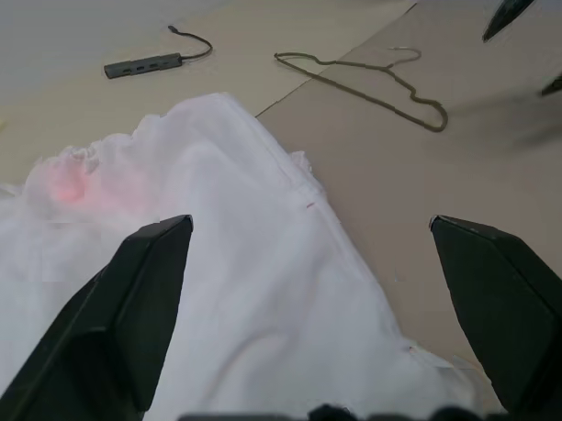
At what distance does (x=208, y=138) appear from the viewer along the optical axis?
0.28 meters

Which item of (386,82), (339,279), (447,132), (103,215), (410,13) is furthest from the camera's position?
(410,13)

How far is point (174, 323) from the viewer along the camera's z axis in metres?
0.09

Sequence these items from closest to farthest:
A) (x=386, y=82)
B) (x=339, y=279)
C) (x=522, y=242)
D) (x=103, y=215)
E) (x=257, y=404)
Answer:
(x=522, y=242) → (x=257, y=404) → (x=339, y=279) → (x=103, y=215) → (x=386, y=82)

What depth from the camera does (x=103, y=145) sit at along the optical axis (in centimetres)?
29.6

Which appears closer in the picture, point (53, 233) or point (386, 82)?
point (53, 233)

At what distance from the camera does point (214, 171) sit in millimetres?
268

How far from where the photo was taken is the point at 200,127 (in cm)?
27.8

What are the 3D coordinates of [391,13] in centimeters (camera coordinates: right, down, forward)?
(20.4, -36.6, 65.8)

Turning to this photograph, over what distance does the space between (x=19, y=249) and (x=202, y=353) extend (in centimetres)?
17.9

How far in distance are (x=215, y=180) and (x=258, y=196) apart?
3.4 cm

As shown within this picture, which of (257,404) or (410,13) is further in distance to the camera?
(410,13)

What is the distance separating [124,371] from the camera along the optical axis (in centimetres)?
6.4

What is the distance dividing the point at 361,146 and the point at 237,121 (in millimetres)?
133

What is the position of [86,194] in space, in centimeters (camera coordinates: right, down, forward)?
(-16.8, -1.4, 30.8)

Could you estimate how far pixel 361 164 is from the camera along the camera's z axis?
0.33 metres

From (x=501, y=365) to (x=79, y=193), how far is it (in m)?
0.33

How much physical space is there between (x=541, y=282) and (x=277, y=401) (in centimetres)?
14.3

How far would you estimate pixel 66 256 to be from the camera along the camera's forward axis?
0.26 metres

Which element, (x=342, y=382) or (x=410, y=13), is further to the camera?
(x=410, y=13)

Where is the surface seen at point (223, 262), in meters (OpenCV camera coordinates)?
(-0.037, 0.034, 0.233)

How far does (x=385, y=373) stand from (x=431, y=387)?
23 millimetres

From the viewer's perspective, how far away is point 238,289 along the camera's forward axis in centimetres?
21.9
